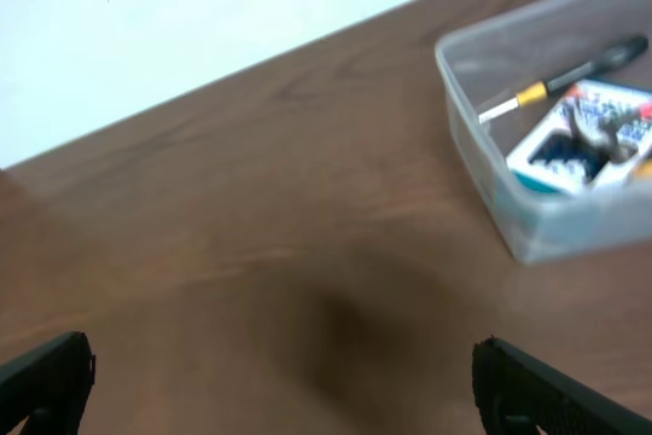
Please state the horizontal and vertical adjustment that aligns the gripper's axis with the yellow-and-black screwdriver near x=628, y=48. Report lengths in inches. 11.3 inches right, 2.2 inches up.
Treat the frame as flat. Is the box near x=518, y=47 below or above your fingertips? Above.
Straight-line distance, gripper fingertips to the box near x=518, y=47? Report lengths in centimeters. 36.3 centimeters.
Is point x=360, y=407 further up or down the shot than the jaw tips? Down.
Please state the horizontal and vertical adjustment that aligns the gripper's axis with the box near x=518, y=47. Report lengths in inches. 8.0 inches right, 2.2 inches up.
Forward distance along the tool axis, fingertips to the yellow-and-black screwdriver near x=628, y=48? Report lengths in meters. 0.285 meters.
